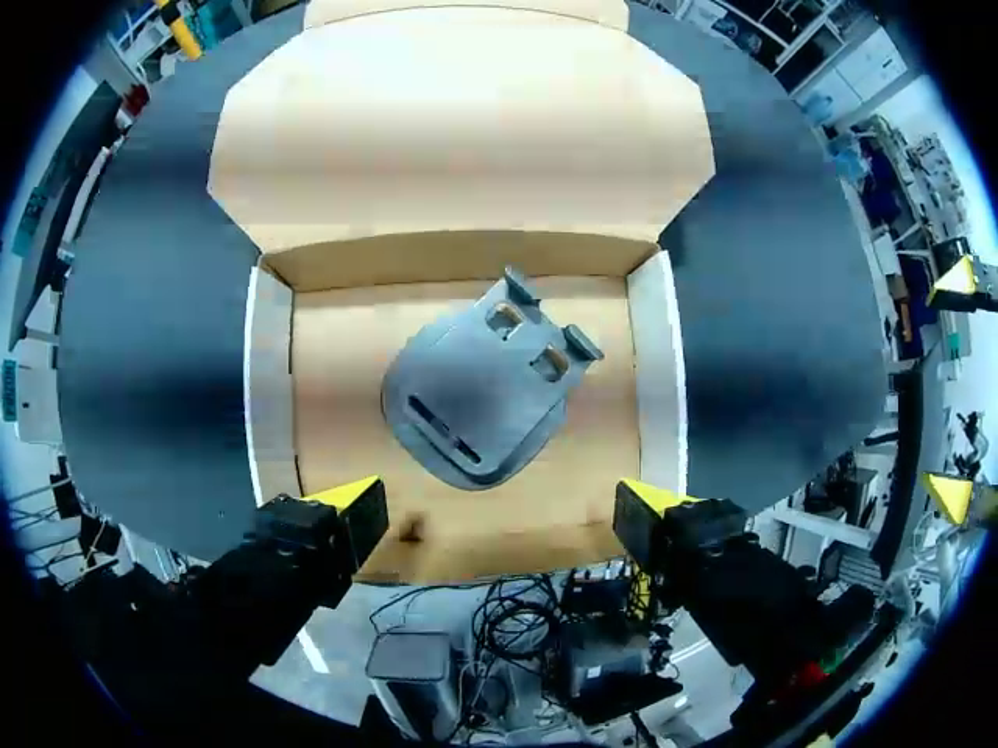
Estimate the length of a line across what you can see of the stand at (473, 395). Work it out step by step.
Actual size ≈ 8.5 cm
Edge pixels: (413, 456), (550, 320)
Size in the image = √((550 - 413)² + (456 - 320)²) = 193 px
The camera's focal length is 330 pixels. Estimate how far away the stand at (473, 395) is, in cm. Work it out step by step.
Distance = focal length × actual size / size in the image = 330 × 8.5 / 193 = 14.5 cm
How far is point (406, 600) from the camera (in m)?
0.740
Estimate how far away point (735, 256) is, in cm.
18.9
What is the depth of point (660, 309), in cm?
13.7
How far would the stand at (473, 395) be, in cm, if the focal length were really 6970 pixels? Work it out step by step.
Distance = focal length × actual size / size in the image = 6970 × 8.5 / 193 = 307.0 cm
